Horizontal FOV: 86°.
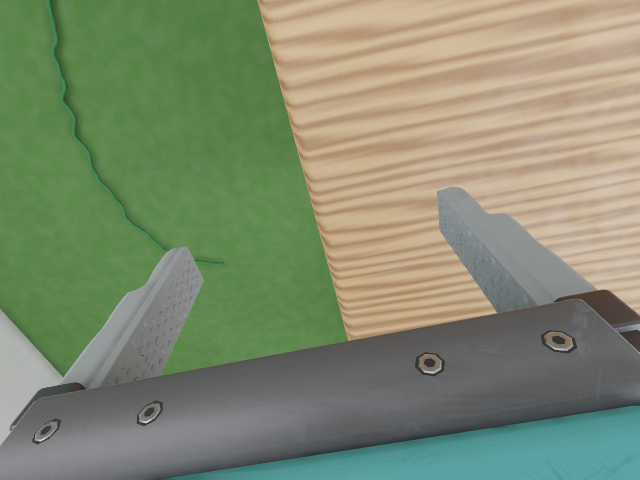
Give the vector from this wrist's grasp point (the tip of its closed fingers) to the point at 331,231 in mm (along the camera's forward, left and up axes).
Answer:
(225, -16, 9)

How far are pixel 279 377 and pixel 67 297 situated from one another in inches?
63.64

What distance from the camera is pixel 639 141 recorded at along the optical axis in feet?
1.106

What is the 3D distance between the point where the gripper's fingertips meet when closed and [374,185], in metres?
0.216

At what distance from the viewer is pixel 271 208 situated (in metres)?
1.167

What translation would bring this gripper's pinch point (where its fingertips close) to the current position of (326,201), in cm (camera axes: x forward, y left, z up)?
(20.7, -1.0, 4.0)

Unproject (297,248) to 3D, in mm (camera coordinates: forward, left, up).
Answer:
(1249, 83, -31)

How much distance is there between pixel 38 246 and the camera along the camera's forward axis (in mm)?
1216

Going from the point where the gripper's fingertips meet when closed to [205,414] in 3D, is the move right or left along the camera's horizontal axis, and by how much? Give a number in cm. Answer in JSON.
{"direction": "left", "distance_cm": 1.7}

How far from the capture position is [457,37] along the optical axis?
0.947ft

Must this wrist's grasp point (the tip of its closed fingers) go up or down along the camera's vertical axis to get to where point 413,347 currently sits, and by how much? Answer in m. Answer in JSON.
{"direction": "down", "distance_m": 0.020}

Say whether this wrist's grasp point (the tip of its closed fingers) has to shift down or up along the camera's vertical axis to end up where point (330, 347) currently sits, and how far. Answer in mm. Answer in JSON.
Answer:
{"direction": "down", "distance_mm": 21}

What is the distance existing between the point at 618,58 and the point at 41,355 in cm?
199.6

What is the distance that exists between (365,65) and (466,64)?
0.292ft

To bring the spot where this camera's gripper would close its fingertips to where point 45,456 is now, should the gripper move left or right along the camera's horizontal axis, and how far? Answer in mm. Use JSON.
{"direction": "left", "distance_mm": 44}

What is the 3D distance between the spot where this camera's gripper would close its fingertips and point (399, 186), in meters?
0.225

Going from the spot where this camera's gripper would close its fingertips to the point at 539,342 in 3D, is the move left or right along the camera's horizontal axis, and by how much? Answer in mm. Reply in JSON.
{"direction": "right", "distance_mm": 39}

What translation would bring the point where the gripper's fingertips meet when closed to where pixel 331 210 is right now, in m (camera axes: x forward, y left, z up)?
(0.212, -0.015, 0.031)

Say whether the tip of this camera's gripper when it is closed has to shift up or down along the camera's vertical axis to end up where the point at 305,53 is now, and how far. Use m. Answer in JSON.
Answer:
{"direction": "up", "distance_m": 0.159}

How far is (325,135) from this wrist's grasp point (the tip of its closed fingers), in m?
0.200
